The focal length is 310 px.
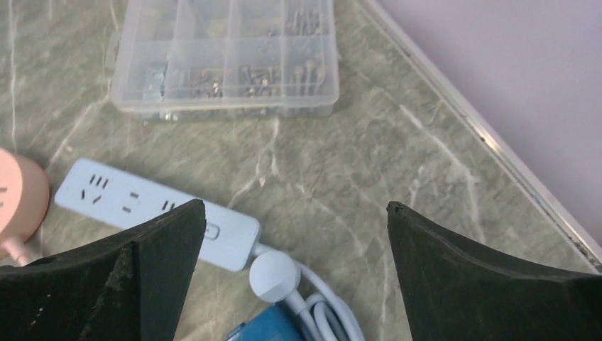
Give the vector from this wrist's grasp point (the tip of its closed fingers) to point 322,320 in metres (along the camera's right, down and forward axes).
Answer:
(0.017, 0.088, 0.067)

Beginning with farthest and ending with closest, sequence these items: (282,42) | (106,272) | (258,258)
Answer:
(282,42)
(258,258)
(106,272)

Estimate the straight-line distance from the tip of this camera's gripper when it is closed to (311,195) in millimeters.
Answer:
132

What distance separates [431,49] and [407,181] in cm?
17.0

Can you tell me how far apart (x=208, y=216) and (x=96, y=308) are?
0.18m

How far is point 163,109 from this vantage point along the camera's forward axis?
0.889 ft

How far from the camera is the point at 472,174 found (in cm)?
28.6

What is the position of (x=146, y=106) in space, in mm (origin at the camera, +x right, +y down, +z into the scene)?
(-141, -55, 269)

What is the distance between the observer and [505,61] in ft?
0.91

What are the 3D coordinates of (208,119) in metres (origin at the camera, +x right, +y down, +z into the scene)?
(-0.098, -0.049, 0.307)

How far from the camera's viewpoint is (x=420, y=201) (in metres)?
0.28

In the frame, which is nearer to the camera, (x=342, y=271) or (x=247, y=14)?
(x=342, y=271)

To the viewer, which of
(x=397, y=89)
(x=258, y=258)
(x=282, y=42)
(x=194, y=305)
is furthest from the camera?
(x=397, y=89)

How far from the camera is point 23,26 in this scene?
0.35 metres

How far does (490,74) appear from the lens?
29.8 cm

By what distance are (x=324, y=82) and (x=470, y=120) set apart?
0.15 metres

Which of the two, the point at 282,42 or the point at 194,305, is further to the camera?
the point at 282,42

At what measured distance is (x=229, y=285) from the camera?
0.845ft

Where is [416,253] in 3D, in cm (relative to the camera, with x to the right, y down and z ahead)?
(3.9, 3.0, 10.9)

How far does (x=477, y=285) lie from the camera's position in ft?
0.23

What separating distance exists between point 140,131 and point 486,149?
0.34 metres

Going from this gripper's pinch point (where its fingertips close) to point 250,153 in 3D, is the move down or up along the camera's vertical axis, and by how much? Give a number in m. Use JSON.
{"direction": "up", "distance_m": 0.034}

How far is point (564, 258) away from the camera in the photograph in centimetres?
26.2

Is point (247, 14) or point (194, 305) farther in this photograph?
point (247, 14)

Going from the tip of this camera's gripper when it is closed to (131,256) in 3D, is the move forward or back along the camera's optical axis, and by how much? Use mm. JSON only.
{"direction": "back", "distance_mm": 62}

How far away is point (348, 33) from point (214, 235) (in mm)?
254

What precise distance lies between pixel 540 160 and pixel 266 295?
288 mm
